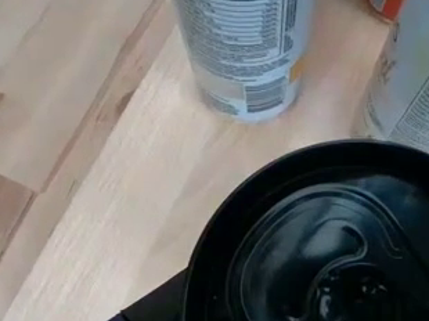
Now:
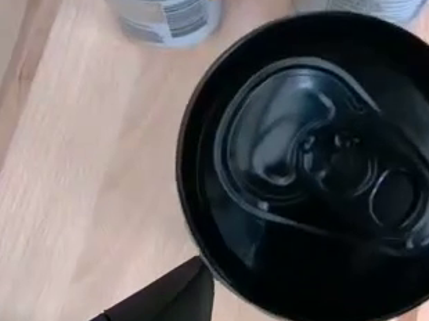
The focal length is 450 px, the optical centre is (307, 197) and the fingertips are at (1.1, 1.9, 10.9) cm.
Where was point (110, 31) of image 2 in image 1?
[191, 97]
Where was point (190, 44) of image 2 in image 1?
[263, 119]
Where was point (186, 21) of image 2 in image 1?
[263, 99]
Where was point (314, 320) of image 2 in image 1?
out of view
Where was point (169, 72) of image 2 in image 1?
[238, 142]
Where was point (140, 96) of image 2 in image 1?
[206, 162]
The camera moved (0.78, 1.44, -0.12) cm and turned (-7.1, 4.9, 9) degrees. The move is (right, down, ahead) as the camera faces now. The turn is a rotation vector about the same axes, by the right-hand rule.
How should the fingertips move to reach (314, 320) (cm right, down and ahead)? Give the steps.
Match in image 1: out of view, so can't triangulate
Depth by eye ~ 10.6 cm
Right of the camera = (x - centre x) * depth / focal length = (314 - 307) * 10.6 / 450 = 0.2 cm
Down from the camera = (y - centre y) * depth / focal length = (320 - 197) * 10.6 / 450 = 2.9 cm
From the fingertips = (right, down, depth) - fingertips = (0.2, 2.9, 10.6) - (1.1, 1.9, 10.9) = (-0.9, 1.0, -0.3) cm
Between the fingers? yes
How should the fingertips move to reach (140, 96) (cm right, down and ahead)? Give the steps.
Match in image 1: (206, 162)
Lens distortion: small
Without the rotation = (206, 162) rotated by (7.1, -4.9, -9) degrees = (154, 124)
Parallax in y = 124 - 96 = 28 px
Pixels from centre = 124 - 197 = -73 px
Depth = (focal length * move down - pixels from centre * move ahead) / parallax = (450 * 1.44 - (-73) * (-0.12)) / 28 = (648 - 8.76) / 28 = 639.24 / 28 = 22.8 cm
Right of the camera = (x - centre x) * depth / focal length = (140 - 307) * 22.8 / 450 = -8.5 cm
Down from the camera = (y - centre y) * depth / focal length = (96 - 197) * 22.8 / 450 = -5.1 cm
From the fingertips = (right, down, depth) - fingertips = (-8.5, -5.1, 22.8) - (1.1, 1.9, 10.9) = (-9.6, -7.0, 11.9) cm
Between the fingers? no
